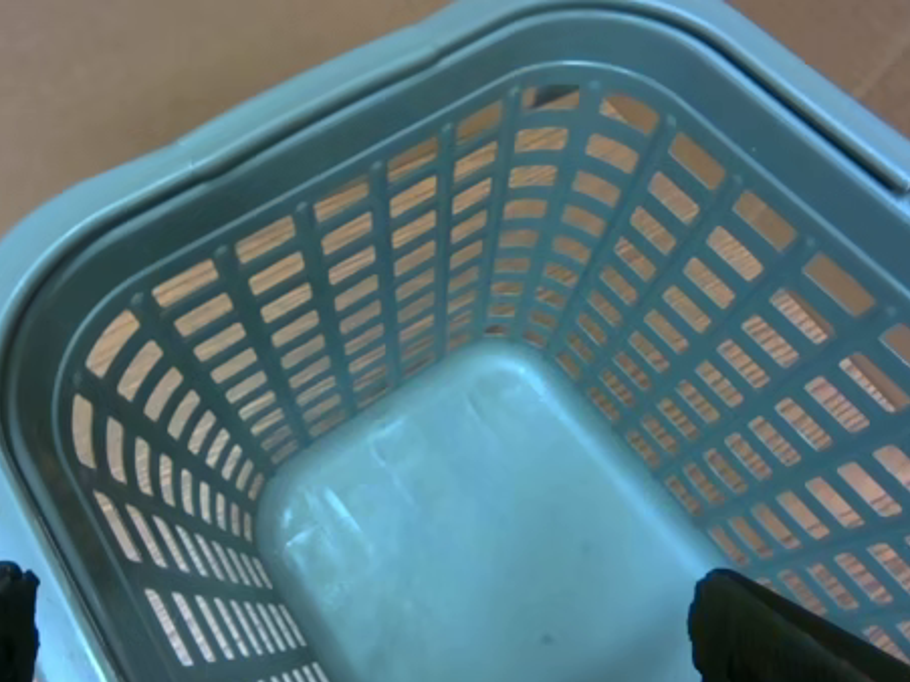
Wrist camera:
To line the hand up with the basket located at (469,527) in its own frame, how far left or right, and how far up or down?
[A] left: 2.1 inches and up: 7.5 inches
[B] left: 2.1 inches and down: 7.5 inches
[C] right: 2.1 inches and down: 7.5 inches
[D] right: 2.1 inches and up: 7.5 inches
C
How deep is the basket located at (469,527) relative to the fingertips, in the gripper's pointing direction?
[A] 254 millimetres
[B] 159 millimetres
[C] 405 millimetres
A
